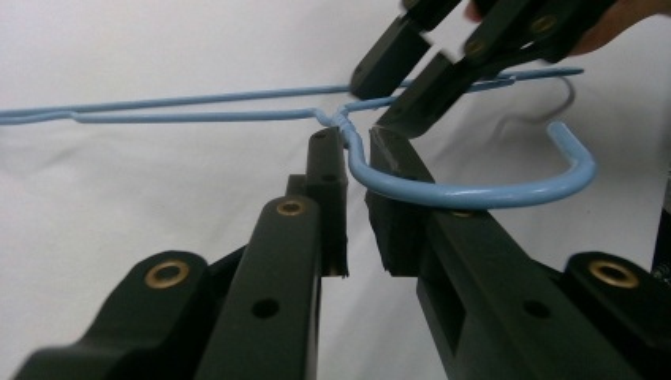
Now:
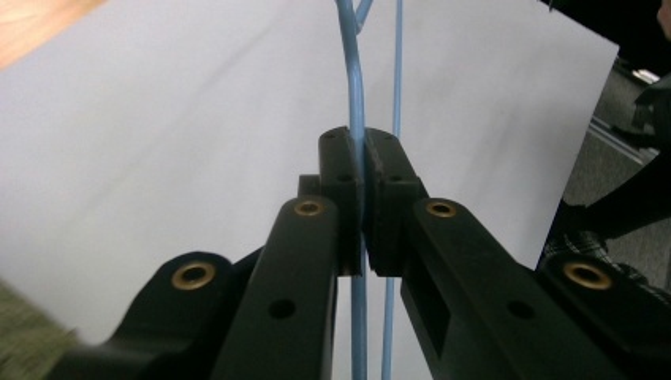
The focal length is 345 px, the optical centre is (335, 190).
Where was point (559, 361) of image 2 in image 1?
on the gripper
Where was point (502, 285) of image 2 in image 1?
on the gripper
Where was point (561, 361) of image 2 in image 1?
on the gripper
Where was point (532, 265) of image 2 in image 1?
hidden
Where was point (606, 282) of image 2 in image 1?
on the gripper
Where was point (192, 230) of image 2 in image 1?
[10, 212]
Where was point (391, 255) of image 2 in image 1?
on the gripper
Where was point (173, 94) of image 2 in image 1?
[67, 56]
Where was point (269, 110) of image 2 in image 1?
[187, 70]
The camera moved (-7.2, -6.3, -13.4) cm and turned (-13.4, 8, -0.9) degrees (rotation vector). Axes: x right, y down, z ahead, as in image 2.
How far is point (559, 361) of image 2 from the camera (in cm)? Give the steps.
Match in image 1: it moves with the camera, so can't triangulate
Depth ≈ 4.5 cm
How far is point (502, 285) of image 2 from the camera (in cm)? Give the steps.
Match in image 1: it moves with the camera, so can't triangulate
Depth ≈ 5.8 cm
